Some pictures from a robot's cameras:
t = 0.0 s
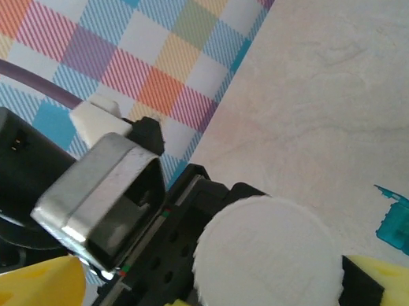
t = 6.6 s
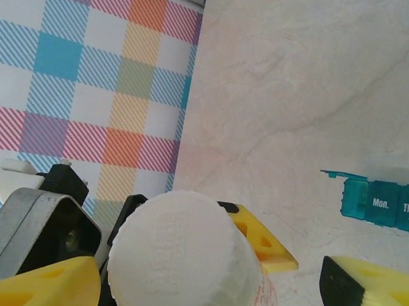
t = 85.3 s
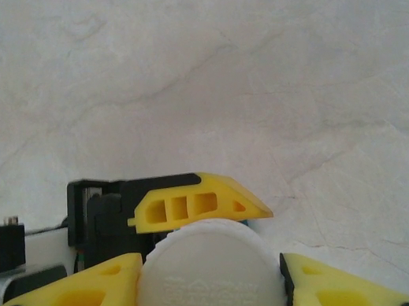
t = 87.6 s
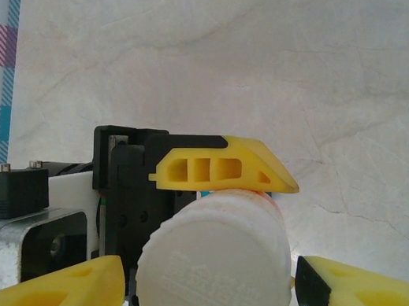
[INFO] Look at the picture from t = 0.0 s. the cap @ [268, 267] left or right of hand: right
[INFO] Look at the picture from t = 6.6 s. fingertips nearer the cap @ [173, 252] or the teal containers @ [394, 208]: the cap
